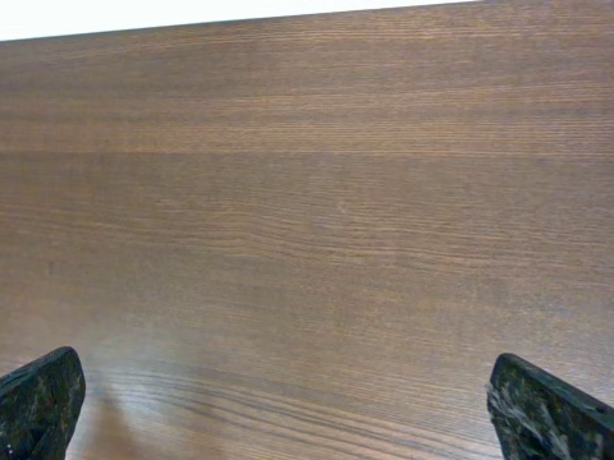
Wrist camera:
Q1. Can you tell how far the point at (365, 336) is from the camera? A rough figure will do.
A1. 38 cm from the camera.

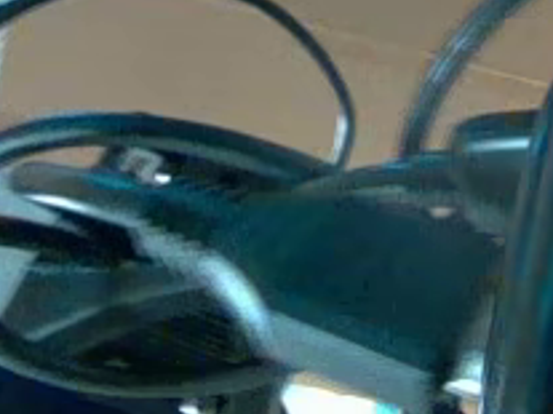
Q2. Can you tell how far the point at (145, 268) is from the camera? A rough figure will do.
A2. 19 cm from the camera.

